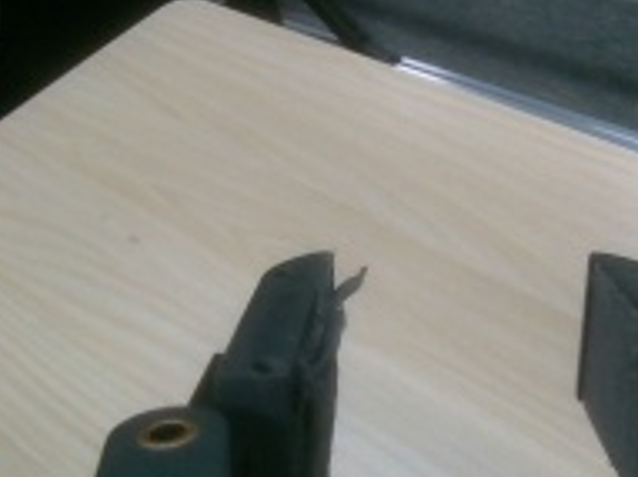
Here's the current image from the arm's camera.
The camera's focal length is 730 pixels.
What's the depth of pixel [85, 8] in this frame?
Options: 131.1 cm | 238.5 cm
131.1 cm

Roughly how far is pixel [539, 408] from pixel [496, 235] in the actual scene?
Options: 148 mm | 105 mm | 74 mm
105 mm

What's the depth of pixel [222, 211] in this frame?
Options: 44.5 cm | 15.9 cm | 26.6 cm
44.5 cm

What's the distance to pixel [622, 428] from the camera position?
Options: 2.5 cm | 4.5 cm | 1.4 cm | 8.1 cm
8.1 cm

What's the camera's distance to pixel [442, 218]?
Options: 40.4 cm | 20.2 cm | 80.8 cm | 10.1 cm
40.4 cm

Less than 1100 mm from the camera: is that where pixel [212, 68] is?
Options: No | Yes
Yes

